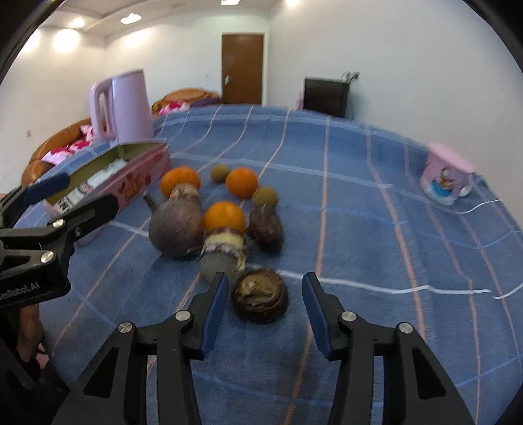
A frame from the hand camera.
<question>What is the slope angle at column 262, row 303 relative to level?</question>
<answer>34 deg.</answer>
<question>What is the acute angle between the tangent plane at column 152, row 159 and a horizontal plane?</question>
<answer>84 deg.</answer>
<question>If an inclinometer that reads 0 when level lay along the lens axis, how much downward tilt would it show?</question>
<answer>38 deg.</answer>
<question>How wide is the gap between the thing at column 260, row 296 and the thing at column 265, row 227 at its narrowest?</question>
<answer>2.8 cm.</answer>
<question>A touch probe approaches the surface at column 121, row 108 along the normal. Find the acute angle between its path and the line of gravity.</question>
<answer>89 deg.</answer>
